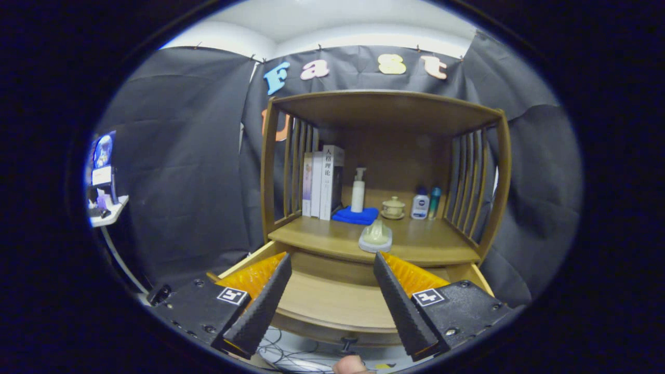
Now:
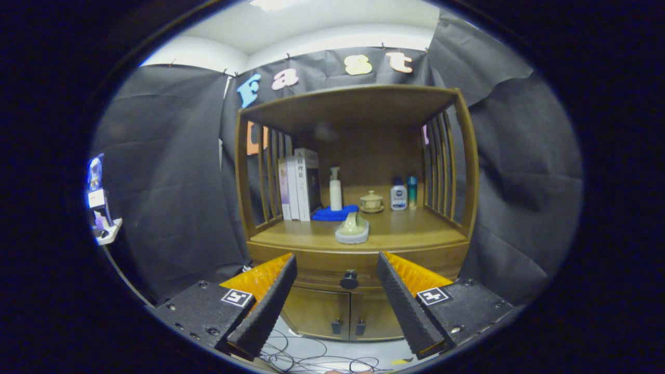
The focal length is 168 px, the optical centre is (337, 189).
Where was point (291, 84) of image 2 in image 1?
[321, 76]
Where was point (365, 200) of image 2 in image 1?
[387, 205]
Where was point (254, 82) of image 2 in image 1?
[283, 70]
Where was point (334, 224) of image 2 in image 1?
[354, 227]
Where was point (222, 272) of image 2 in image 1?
[225, 257]
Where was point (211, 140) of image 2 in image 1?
[233, 124]
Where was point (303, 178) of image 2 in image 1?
[329, 177]
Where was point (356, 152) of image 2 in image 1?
[385, 155]
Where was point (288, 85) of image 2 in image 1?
[317, 76]
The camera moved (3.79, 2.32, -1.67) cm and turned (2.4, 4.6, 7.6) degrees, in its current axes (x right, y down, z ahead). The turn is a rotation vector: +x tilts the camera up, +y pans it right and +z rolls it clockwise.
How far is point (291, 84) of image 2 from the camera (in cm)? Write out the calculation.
In image 1: (321, 76)
Lens distortion: too large to triangulate
Estimated depth ~ 100.3 cm
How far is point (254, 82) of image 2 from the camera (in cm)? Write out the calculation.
In image 1: (283, 70)
Lens distortion: too large to triangulate
Estimated depth ~ 100.1 cm
